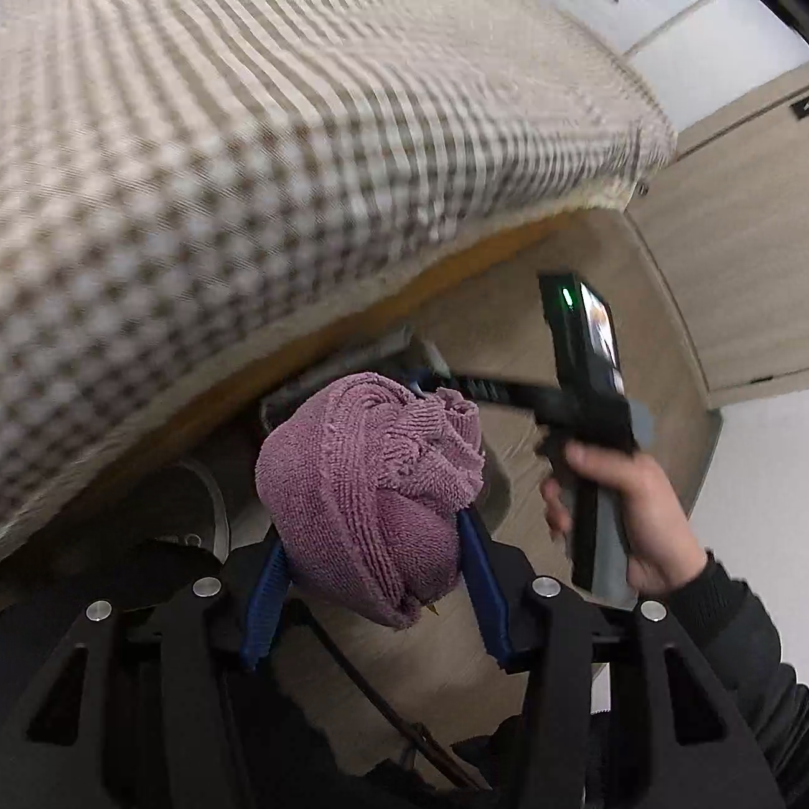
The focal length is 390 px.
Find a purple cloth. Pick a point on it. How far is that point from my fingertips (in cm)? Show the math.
Where the fingertips would meet: pixel (372, 518), depth ≈ 13.1 cm
Purple cloth: pixel (364, 481), depth ≈ 9.4 cm
Ahead = object depth − fingertip depth = 9.4 − 13.1 = -3.7 cm
Right of the fingertips ≈ -0.2 cm
Down from the fingertips ≈ -1.9 cm
Distance = √(ahead² + right² + down²) = √((-3.7)² + (-0.2)² + (-1.9)²) = 4.2 cm
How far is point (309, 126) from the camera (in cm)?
10.4
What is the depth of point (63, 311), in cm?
7.8
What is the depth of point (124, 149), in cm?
7.7
